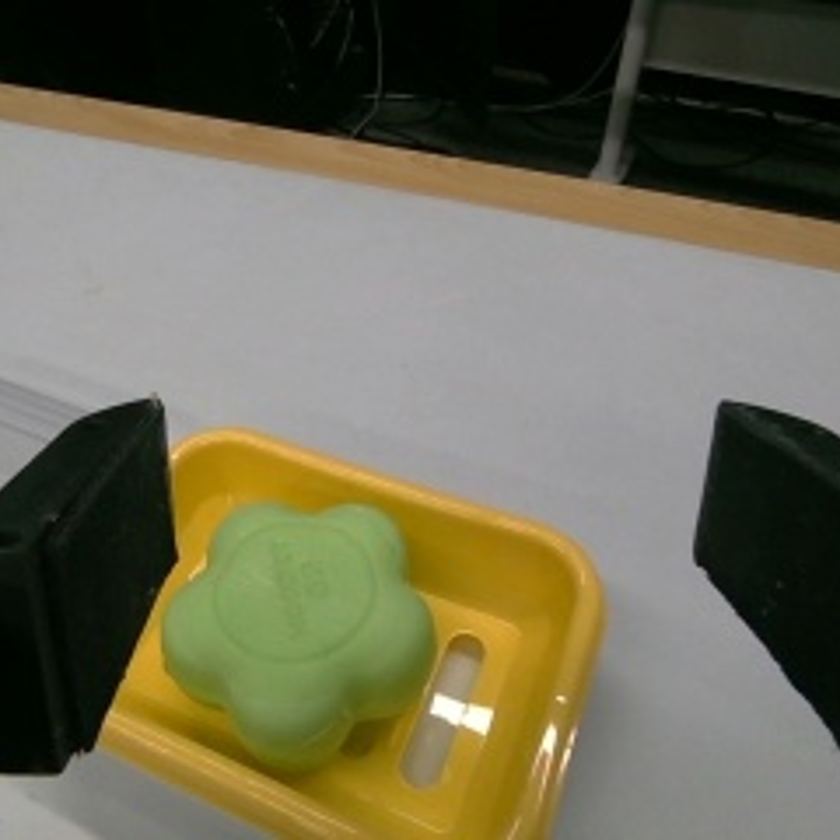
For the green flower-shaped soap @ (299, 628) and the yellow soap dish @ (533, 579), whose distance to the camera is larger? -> yellow soap dish
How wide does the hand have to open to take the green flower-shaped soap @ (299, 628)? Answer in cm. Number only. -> 6
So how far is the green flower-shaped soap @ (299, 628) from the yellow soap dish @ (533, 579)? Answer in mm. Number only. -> 67
